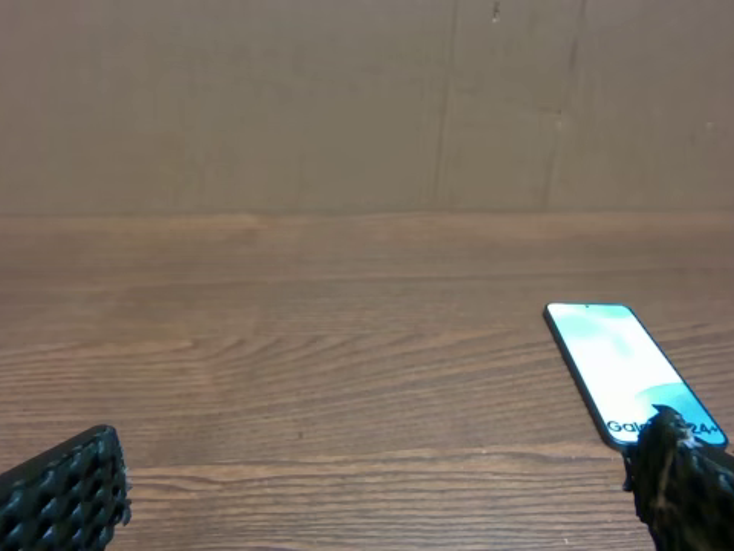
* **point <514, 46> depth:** 55.3 centimeters.
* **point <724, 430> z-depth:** 32.5 centimeters.
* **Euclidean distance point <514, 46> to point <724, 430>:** 43.0 centimeters.
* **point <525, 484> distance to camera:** 28.5 centimeters.
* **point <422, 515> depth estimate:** 26.6 centimeters.
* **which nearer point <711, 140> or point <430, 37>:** Point <430, 37>.
